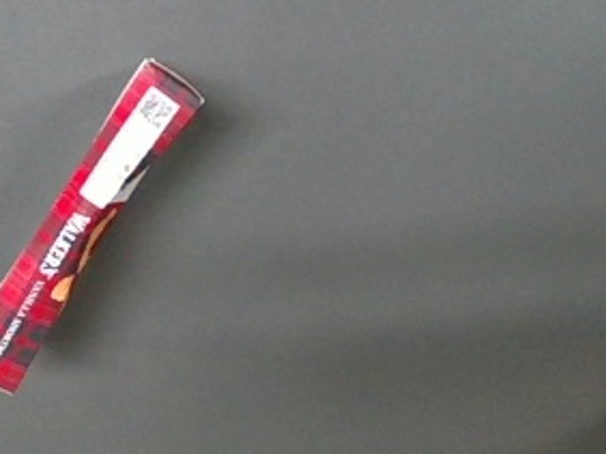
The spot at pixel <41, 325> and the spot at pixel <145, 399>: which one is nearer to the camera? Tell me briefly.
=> The nearer one is the spot at pixel <41, 325>.
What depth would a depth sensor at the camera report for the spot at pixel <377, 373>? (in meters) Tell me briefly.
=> It's about 0.611 meters away.
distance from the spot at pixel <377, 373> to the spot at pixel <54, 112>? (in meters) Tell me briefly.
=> approx 0.291 meters
